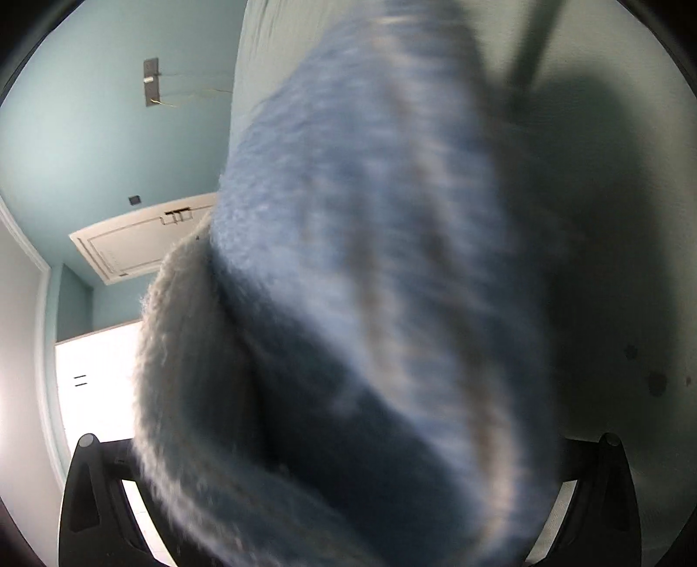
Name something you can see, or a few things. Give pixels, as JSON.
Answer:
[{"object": "wall", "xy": [87, 131]}, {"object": "garment", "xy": [370, 305]}]

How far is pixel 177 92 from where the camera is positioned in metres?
1.07
